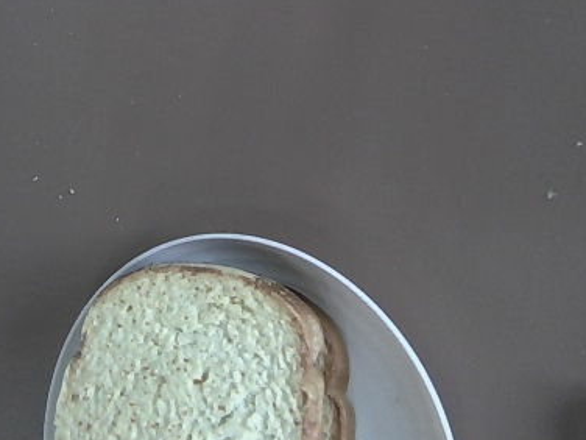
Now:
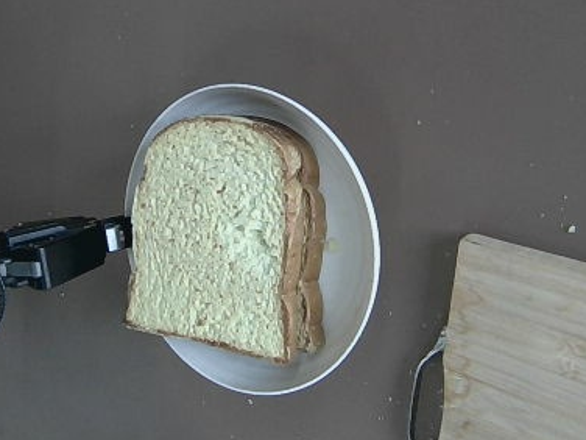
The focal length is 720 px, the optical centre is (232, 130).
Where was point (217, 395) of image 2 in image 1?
out of view
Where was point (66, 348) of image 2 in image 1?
out of view
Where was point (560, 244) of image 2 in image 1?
out of view
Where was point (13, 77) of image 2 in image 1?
out of view
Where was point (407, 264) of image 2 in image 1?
[517, 439]
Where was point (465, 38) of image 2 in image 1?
out of view
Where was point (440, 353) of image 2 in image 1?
out of view
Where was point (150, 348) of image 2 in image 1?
out of view
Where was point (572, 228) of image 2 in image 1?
out of view
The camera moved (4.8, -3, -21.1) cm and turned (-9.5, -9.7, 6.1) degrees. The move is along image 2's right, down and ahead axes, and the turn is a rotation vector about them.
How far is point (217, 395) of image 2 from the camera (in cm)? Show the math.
Match in image 1: out of view, so can't triangulate
Estimated depth ≈ 59.3 cm
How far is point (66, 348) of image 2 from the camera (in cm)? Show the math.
Match in image 1: out of view, so can't triangulate
Estimated depth ≈ 72.0 cm
